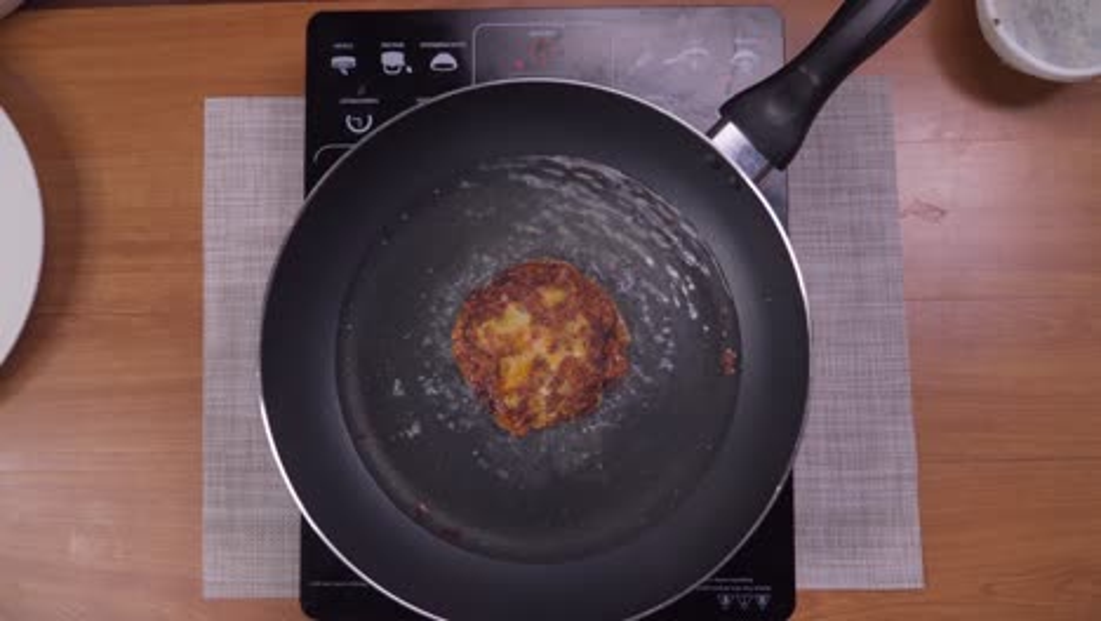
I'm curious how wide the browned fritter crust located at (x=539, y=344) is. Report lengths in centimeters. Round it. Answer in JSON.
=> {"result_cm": 10}
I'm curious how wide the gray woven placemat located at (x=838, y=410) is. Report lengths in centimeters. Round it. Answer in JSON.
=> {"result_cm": 42}
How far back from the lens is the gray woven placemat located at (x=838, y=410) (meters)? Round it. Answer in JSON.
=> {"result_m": 0.91}
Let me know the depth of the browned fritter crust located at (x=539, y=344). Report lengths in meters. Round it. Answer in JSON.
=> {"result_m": 0.89}
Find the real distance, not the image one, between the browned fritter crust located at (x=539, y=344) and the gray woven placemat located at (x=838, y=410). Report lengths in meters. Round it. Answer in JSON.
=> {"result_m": 0.19}
